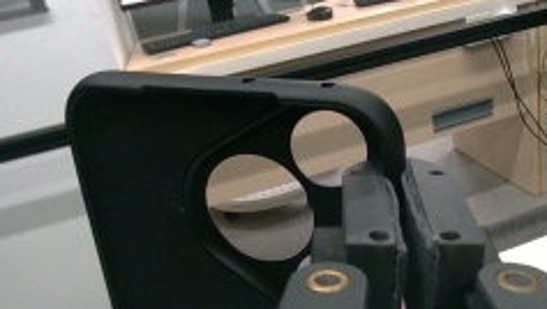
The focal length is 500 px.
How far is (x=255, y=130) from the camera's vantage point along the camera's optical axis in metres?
0.128

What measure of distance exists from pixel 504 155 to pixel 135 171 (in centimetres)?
190.7

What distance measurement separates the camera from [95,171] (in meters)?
0.137

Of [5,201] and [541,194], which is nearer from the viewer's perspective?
[5,201]

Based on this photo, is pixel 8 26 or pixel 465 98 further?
pixel 465 98

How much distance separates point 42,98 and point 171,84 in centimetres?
124.0

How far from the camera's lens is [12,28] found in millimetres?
1198

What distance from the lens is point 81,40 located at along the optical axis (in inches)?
48.39

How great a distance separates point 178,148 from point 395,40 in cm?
109.1

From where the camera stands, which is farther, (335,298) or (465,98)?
(465,98)

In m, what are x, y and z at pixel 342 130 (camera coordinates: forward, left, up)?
(1.485, -0.210, 0.072)

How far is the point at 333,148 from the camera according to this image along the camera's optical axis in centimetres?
150.2

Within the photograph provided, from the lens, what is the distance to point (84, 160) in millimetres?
136

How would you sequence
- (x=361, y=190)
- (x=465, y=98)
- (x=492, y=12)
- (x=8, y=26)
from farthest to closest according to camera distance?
(x=465, y=98), (x=492, y=12), (x=8, y=26), (x=361, y=190)

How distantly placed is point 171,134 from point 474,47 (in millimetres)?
1491

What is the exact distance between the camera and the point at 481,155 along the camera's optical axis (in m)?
1.968

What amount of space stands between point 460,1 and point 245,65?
25.64 inches

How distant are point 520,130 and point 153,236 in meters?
1.782

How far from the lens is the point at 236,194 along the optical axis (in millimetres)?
1484

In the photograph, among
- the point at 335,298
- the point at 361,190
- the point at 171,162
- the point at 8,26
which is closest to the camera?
the point at 335,298

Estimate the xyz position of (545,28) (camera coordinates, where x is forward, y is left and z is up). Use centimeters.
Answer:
(146.7, -84.8, 39.4)

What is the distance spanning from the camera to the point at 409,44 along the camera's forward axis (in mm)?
1066

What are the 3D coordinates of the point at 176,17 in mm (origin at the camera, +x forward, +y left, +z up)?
(2008, 363, 527)
